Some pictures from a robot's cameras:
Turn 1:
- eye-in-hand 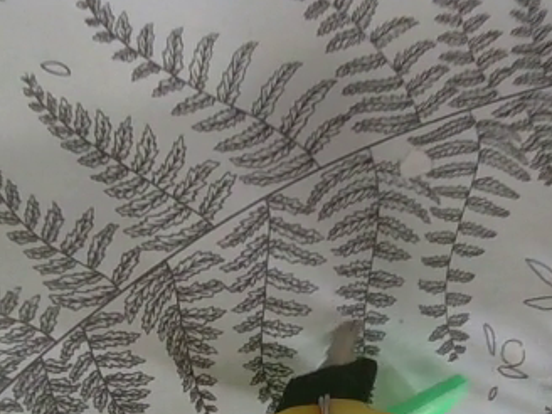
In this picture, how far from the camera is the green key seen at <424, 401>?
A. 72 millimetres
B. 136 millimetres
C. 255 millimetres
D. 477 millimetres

B

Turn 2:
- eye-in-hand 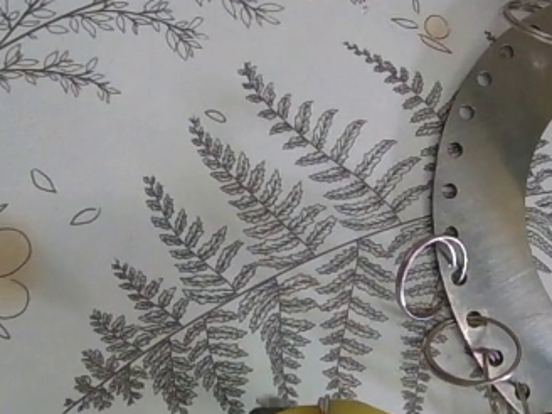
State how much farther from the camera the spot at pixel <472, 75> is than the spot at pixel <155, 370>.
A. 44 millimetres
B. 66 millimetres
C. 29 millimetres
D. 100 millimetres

C

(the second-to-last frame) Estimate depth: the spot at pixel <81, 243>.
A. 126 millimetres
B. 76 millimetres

A

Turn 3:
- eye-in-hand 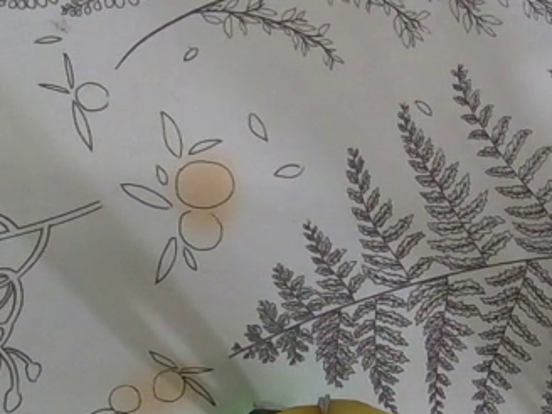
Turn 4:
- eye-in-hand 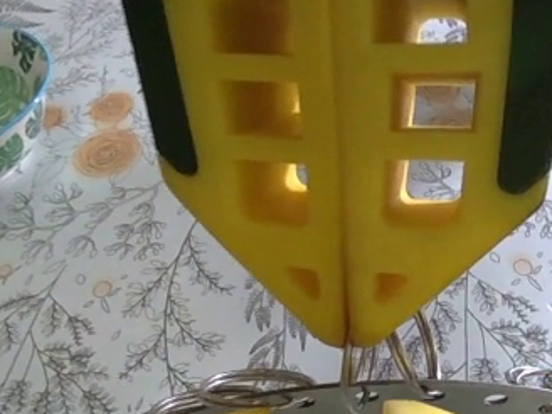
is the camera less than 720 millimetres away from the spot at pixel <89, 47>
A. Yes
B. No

A

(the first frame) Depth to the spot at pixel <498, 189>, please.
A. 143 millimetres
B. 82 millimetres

A

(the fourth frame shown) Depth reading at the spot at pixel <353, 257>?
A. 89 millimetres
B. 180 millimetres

A

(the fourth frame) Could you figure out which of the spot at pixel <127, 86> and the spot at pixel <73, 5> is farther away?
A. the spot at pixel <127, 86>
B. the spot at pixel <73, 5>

B

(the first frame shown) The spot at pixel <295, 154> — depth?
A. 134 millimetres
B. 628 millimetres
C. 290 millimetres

A

